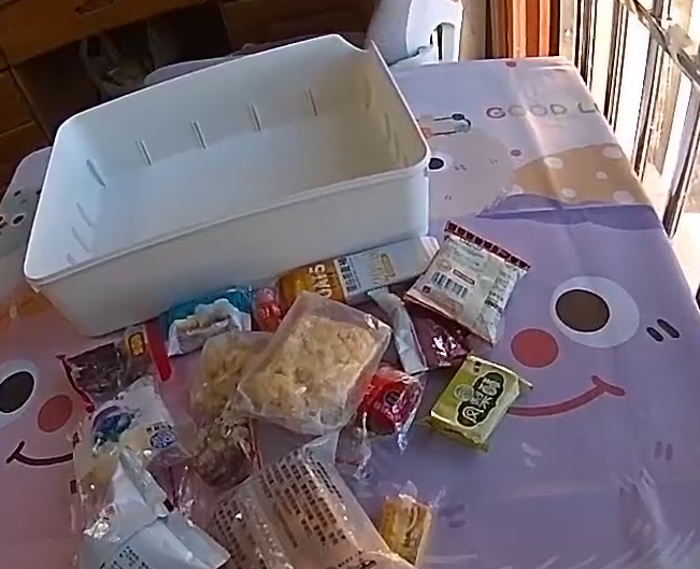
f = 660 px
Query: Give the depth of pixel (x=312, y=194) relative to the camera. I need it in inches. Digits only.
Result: 17.9
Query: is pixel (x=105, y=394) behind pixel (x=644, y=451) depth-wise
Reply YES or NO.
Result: YES
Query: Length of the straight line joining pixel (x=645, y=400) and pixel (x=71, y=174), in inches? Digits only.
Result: 21.1
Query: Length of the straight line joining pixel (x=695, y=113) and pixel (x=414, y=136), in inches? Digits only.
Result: 13.1
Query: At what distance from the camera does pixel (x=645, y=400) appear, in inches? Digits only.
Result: 15.9
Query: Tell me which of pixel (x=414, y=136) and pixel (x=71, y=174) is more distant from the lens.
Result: pixel (x=71, y=174)
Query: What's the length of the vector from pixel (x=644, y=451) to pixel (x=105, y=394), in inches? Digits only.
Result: 15.1
